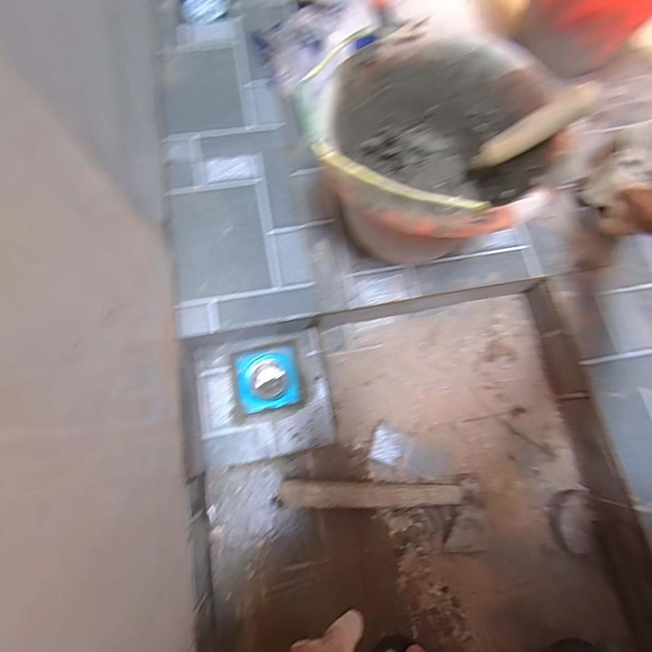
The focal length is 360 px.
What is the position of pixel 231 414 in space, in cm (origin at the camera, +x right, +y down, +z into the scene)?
(-15.6, 14.5, 59.0)

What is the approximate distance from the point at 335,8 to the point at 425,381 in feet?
2.339

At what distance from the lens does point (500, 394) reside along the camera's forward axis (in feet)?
2.000

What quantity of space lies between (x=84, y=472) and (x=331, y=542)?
0.400 m

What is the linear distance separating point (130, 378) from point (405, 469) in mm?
422

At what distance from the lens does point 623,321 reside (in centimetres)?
55.5

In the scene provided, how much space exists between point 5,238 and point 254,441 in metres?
0.424

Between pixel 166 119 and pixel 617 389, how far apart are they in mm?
865

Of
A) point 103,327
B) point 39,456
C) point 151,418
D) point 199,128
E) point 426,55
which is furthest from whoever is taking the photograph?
point 199,128

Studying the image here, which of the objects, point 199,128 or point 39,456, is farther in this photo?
point 199,128

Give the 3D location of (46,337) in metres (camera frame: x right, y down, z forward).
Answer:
(-0.208, 0.008, 0.266)

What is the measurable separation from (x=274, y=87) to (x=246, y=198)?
0.752ft

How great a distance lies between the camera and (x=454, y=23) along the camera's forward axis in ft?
2.413

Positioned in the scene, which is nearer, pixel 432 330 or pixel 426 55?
pixel 426 55

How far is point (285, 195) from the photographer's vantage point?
604mm

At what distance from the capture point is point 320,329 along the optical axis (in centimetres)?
62.4

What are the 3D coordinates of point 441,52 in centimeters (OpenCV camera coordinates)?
(15.1, -36.0, 47.0)

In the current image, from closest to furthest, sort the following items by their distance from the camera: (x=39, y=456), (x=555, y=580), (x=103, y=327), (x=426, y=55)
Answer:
(x=39, y=456) < (x=103, y=327) < (x=426, y=55) < (x=555, y=580)

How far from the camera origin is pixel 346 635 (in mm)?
240

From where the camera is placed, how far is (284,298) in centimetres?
55.7

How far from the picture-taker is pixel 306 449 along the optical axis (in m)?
0.579

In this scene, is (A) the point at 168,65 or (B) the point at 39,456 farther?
(A) the point at 168,65

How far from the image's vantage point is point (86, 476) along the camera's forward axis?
0.271 meters
